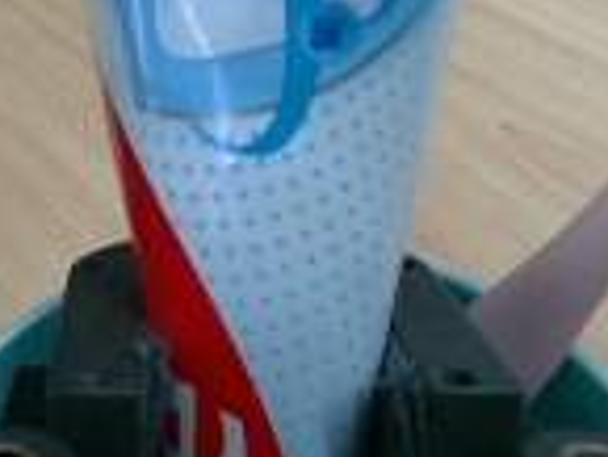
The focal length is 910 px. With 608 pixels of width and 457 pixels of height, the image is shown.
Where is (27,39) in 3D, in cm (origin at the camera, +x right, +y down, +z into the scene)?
(-9.9, -6.7, 31.6)

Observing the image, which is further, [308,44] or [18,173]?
[18,173]

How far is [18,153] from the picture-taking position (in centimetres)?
27.7

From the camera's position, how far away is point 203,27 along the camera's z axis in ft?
0.222

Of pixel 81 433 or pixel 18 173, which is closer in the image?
pixel 81 433

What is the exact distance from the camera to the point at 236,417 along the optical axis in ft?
0.245

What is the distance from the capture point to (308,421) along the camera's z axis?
0.076 meters

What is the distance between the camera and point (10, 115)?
289 mm

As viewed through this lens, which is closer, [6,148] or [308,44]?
[308,44]

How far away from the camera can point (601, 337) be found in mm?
236

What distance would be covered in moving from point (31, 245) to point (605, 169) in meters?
0.165

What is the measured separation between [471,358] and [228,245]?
0.92 inches

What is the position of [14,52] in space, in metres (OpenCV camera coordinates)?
(-0.102, -0.062, 0.311)

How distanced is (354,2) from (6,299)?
0.192 meters

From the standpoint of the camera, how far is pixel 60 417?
0.227ft

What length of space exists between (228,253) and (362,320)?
14 millimetres

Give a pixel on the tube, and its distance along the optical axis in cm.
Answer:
(262, 182), 7.0 cm

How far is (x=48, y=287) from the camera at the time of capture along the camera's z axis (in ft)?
0.792
